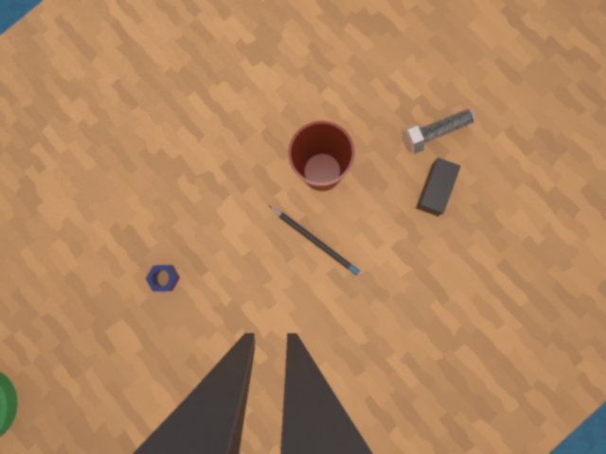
[request] How should I move, left or right, to get my gripper in line with the block? Reply in plain English.
[reply] That's right.
[request] Is the robot's tool lined up with the cup, allowing 3 cm of error?
[reply] no
[request] Lateral shift needed to align the end effector with the nut? Reply in plain English.
[reply] It comes to 16.6 cm to the left.
